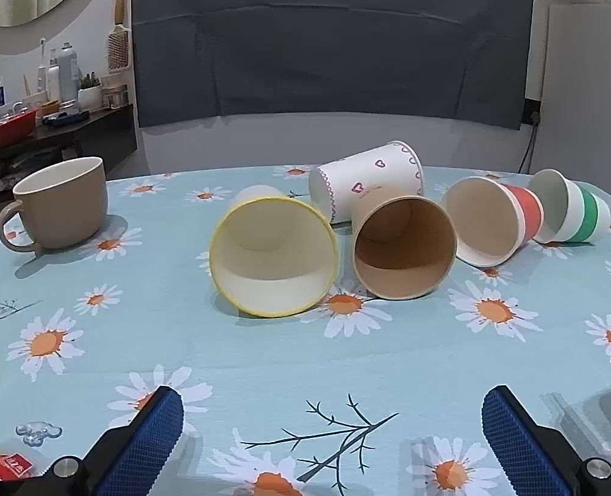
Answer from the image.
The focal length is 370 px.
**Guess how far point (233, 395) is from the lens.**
approx. 17.1 cm

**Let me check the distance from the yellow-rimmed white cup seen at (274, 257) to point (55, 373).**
approx. 15.9 cm

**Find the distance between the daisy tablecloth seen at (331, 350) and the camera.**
approx. 20.1 cm

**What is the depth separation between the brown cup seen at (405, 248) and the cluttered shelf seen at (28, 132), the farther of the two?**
approx. 42.4 cm

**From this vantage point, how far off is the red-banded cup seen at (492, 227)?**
approx. 27.1 cm

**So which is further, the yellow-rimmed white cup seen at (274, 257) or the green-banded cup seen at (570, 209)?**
the green-banded cup

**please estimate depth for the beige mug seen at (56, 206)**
approx. 27.8 cm

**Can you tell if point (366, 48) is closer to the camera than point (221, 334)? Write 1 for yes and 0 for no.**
0

